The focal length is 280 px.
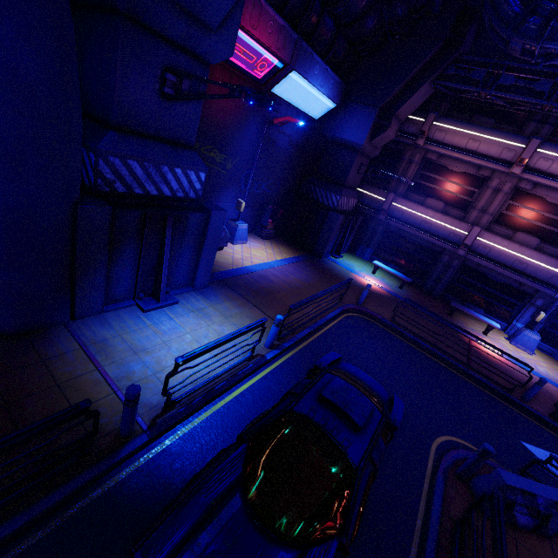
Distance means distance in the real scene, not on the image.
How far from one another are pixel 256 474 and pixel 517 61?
70.6ft

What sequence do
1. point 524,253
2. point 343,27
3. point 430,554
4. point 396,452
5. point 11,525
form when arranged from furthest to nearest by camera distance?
point 524,253
point 343,27
point 396,452
point 430,554
point 11,525

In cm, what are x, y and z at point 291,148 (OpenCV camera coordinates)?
(71, -728, 1558)

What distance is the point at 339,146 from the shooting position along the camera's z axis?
15961 millimetres

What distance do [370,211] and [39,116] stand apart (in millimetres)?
17663

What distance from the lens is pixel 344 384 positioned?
523 centimetres

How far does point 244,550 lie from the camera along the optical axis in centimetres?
315

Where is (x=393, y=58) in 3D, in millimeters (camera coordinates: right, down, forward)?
(5499, -10560, 13383)

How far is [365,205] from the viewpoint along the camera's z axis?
19031 millimetres

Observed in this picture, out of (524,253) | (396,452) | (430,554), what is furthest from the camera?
(524,253)

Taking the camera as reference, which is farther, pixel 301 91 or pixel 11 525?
pixel 301 91

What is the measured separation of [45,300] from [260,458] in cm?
532

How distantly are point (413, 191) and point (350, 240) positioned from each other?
4.93 m

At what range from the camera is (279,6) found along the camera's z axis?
995 cm

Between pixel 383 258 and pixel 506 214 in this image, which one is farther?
pixel 383 258

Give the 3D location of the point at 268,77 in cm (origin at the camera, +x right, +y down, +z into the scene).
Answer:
(-45, -831, 1148)

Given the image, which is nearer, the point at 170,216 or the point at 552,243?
the point at 170,216

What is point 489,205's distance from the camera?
1568 centimetres

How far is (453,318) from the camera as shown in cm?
1542

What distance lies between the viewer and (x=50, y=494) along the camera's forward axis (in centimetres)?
377

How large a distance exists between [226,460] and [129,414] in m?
1.75

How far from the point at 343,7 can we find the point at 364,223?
39.0 ft

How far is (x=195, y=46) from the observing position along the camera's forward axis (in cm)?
625
